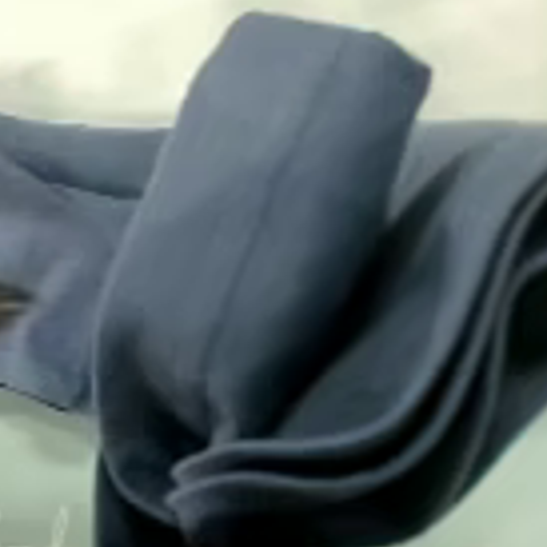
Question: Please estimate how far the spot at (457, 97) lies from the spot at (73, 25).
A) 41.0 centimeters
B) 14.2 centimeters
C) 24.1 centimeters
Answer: C

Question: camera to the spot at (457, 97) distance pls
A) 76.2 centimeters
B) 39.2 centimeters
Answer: B

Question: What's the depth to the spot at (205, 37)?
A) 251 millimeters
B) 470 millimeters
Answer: B

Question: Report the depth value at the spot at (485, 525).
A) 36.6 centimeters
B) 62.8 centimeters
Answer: A

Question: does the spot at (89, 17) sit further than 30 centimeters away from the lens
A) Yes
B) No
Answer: A

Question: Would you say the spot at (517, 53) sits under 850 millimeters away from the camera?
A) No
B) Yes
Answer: B

